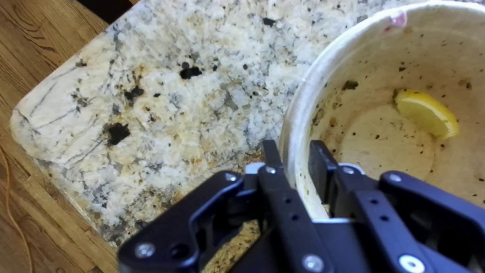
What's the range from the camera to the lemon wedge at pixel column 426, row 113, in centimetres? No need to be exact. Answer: 21 cm
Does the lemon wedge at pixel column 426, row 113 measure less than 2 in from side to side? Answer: Yes
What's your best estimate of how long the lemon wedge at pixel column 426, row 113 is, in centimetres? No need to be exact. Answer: 6 cm
